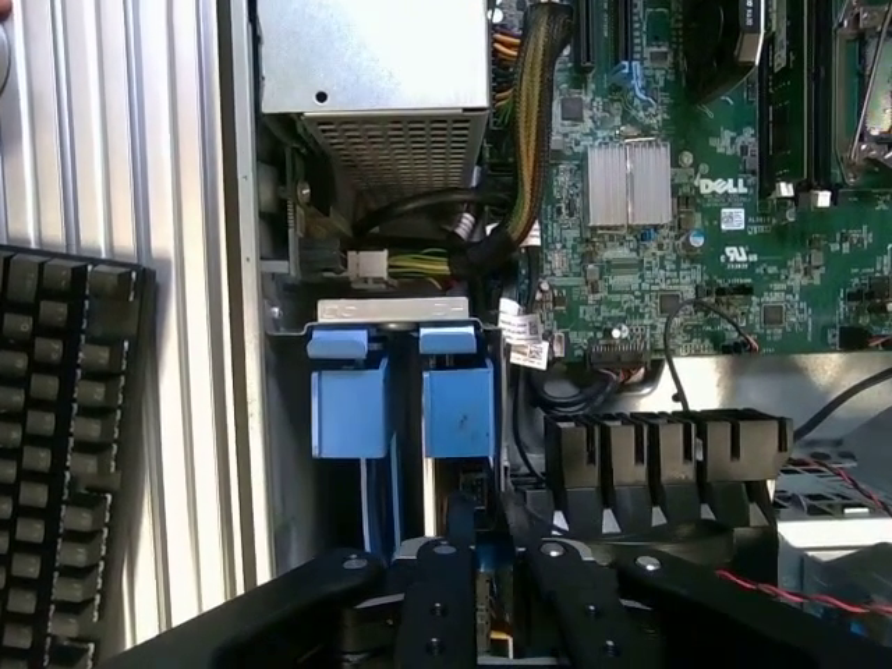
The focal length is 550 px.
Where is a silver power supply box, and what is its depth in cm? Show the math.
Location: (385, 77)
Endpoints: (262, 103), (488, 103)
Apparent size = 488 - 262 = 226 px
True size ~ 6.2 cm
Depth = focal length * true size / apparent size = 550 * 6.2 / 226 = 15.1 cm
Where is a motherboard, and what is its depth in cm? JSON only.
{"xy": [694, 188], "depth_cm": 29.7}
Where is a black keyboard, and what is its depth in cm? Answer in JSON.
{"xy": [75, 314], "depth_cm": 28.4}
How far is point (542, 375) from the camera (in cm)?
30.1
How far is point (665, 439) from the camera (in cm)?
22.8
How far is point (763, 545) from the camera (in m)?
0.223
